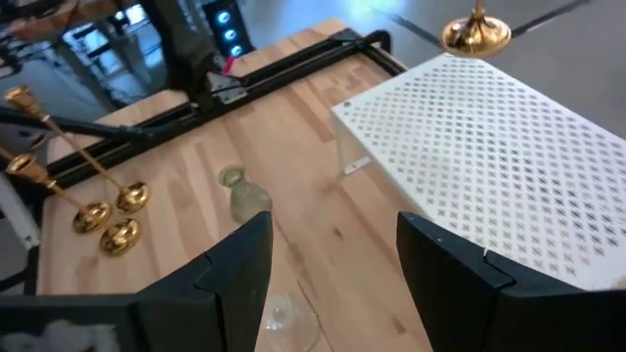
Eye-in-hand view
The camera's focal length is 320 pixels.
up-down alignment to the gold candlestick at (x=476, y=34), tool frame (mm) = 74 up
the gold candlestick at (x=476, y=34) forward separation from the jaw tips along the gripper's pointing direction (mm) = 246
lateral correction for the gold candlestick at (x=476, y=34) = right
